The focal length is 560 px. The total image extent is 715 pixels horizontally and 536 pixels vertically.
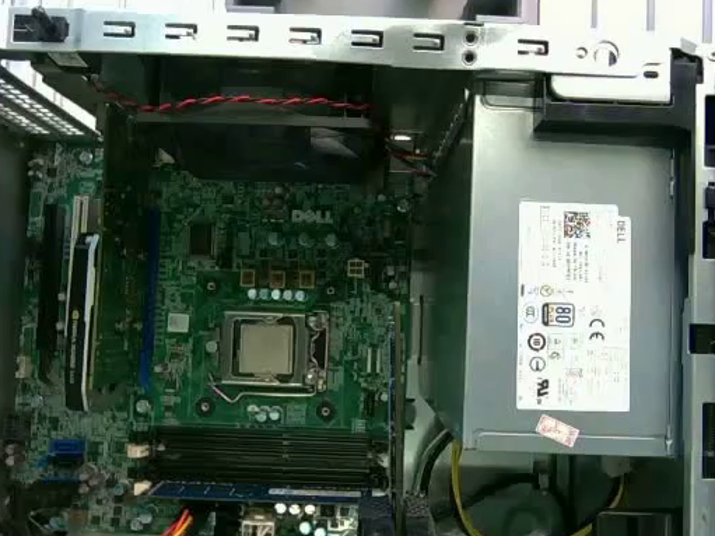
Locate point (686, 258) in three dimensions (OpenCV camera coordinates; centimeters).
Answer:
(12.1, -0.4, 20.3)

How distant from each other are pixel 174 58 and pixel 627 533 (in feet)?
0.796

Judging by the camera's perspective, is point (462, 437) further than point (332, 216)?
No

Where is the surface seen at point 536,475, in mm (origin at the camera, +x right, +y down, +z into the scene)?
(114, 132, 347)

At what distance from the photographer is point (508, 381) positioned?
204mm

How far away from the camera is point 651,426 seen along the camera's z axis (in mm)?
203

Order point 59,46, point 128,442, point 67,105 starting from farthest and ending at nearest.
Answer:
point 128,442, point 67,105, point 59,46

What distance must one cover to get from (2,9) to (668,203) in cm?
25.1

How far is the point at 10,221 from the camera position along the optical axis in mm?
339

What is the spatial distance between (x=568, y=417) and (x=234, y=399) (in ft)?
0.674

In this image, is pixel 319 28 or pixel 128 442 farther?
pixel 128 442

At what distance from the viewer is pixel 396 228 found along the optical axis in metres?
0.351

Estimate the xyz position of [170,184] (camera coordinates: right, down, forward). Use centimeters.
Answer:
(-11.8, -5.3, 35.2)

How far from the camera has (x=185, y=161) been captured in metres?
0.261

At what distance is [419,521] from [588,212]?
0.440 feet

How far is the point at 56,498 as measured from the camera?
0.310 m

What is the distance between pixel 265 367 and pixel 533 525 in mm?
198

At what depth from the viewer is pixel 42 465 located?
1.095 feet

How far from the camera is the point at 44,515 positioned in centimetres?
31.1

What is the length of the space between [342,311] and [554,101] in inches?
7.32

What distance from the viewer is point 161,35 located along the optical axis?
196mm

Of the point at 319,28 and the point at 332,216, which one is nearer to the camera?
the point at 319,28

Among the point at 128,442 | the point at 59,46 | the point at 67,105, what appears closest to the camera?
the point at 59,46
